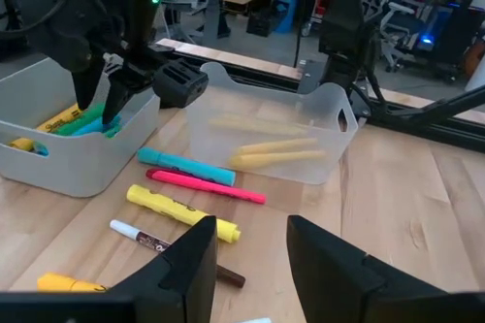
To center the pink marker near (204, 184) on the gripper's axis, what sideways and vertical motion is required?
0.035 m to the left and 0.072 m down
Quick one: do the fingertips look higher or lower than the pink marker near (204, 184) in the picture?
lower
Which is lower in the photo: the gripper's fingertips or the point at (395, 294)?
the point at (395, 294)
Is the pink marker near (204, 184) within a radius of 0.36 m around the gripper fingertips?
yes
